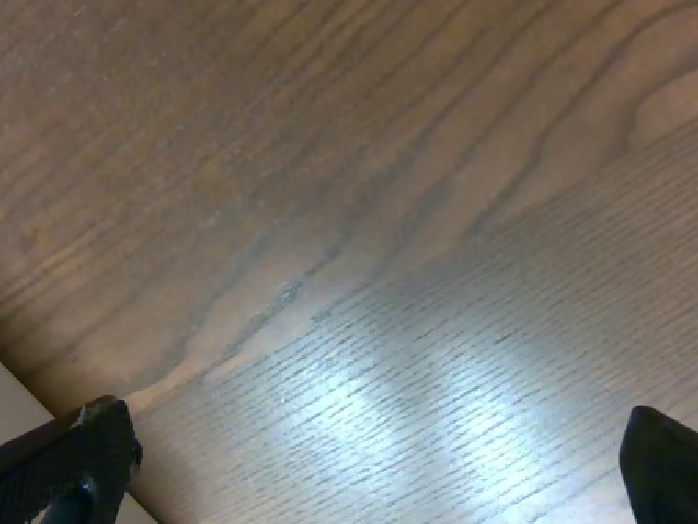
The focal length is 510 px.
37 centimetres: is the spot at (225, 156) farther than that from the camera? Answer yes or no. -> no
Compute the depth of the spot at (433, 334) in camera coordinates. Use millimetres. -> about 241 millimetres
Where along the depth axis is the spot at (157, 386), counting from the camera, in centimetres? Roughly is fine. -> about 26 centimetres
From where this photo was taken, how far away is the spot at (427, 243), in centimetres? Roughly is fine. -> about 23 centimetres
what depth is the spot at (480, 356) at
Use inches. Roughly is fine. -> about 10 inches
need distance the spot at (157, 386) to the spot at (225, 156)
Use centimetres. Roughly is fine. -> about 12 centimetres
